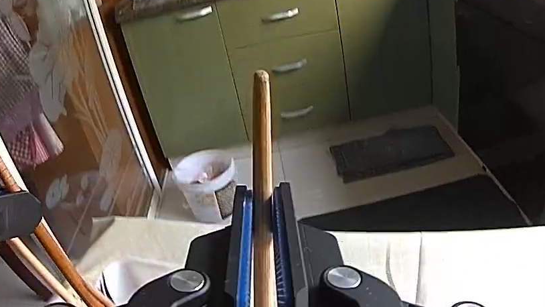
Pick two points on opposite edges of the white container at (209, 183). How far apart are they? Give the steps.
Real span ≈ 21.3 cm
Opposite edges: (185, 198), (234, 172)
Apparent span = √((234 − 185)² + (198 − 172)²) = 55 px
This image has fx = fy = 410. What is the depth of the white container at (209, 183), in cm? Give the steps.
Depth = focal length × real span / apparent span = 410 × 21.3 / 55 = 158.8 cm
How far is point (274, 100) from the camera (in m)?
1.785
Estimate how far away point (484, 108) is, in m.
1.294
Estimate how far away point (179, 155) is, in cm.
190.7
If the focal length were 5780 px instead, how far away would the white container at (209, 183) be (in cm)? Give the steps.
Depth = focal length × real span / apparent span = 5780 × 21.3 / 55 = 2238.4 cm
